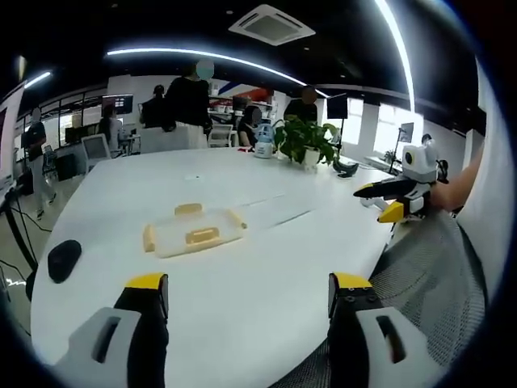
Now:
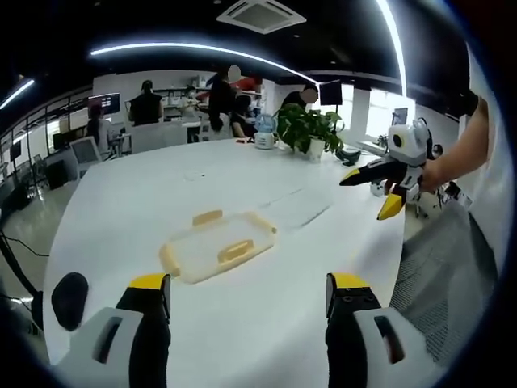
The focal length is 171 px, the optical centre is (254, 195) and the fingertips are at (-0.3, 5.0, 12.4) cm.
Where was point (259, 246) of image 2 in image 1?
[227, 237]
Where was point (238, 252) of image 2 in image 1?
[204, 237]
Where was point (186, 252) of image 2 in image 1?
[164, 234]
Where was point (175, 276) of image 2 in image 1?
[150, 252]
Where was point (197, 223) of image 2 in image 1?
[178, 213]
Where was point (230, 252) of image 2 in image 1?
[196, 236]
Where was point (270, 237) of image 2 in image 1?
[239, 230]
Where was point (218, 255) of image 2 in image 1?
[186, 237]
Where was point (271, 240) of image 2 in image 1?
[240, 233]
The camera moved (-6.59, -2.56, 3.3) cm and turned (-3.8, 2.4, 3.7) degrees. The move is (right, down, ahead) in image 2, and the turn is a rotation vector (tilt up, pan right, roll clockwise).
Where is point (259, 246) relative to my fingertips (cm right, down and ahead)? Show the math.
Same point in image 1: (227, 237)
Lens distortion: small
Corrected for the turn = (227, 237) rotated by (3.8, -2.4, -3.7) degrees = (222, 227)
Parallax in x = 222 - 259 = -37 px
Pixels from centre = 222 - 254 = -32 px
Depth = (focal length · move right - pixels from centre · move ahead) / parallax = (171 · (-6.59) - (-32) · 3.3) / (-37) = (-1126.89 - (-105.6)) / (-37) = -1021.29 / (-37) = 27.6 cm
Right of the camera ≈ 0.8 cm
Down from the camera ≈ 8.5 cm
Offset = (right, down, depth) - fingertips = (0.8, 8.5, 27.6) - (-0.3, 5.0, 12.4) = (1.1, 3.5, 15.2) cm
Between the fingers? no
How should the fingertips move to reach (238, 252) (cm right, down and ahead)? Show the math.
Same point in image 1: (204, 237)
Lens distortion: small
Corrected for the turn = (204, 237) rotated by (3.8, -2.4, -3.7) degrees = (199, 229)
Parallax in x = 199 - 238 = -39 px
Pixels from centre = 199 - 254 = -55 px
Depth = (focal length · move right - pixels from centre · move ahead) / parallax = (171 · (-6.59) - (-55) · 3.3) / (-39) = (-1126.89 - (-181.5)) / (-39) = -945.39 / (-39) = 24.2 cm
Right of the camera ≈ -2.4 cm
Down from the camera ≈ 8.4 cm
Offset = (right, down, depth) - fingertips = (-2.4, 8.4, 24.2) - (-0.3, 5.0, 12.4) = (-2.1, 3.4, 11.8) cm
Between the fingers? no
